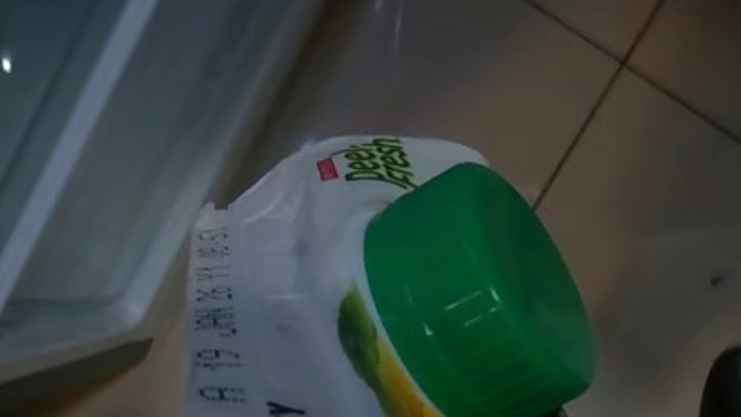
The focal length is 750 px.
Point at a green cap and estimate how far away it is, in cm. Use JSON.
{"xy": [474, 295], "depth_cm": 6.9}
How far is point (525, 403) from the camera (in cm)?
7.2
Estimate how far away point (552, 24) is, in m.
0.690
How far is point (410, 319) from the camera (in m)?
0.072
